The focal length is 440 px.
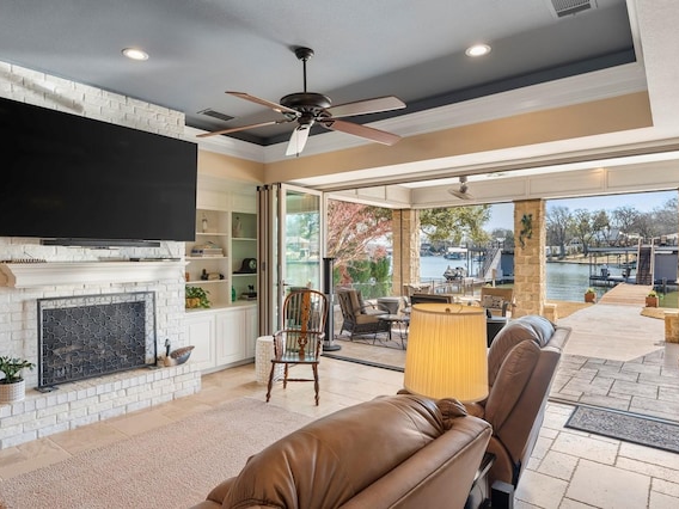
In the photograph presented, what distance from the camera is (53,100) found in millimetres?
3724

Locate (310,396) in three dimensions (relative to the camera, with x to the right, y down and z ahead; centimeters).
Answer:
(-29, 141, 441)

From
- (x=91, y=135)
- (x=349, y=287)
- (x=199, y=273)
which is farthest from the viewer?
(x=349, y=287)

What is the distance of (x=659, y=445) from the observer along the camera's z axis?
10.6 feet

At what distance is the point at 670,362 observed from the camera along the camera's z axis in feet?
17.6

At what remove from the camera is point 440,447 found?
1.08 m

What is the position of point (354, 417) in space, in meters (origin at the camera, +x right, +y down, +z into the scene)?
(0.04, 0.39, 1.04)

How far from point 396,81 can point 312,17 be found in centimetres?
128

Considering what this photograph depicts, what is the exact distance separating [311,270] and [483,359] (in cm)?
464

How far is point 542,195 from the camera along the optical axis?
7575mm

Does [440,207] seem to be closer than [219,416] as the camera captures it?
No

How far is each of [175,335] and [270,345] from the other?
100cm

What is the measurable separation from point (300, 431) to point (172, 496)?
216 centimetres

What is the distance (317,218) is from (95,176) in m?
3.02

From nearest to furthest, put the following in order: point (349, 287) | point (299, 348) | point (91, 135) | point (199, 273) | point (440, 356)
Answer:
point (440, 356) < point (91, 135) < point (299, 348) < point (199, 273) < point (349, 287)

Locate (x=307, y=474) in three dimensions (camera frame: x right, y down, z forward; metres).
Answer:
(-0.06, 0.42, 0.85)

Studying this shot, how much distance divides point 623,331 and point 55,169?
785 centimetres

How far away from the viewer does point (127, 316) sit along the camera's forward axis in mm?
4242

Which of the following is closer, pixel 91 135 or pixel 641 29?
pixel 641 29

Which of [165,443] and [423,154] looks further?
[423,154]

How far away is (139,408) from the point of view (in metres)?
4.04

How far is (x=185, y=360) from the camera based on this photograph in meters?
4.52

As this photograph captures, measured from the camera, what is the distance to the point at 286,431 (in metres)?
3.53
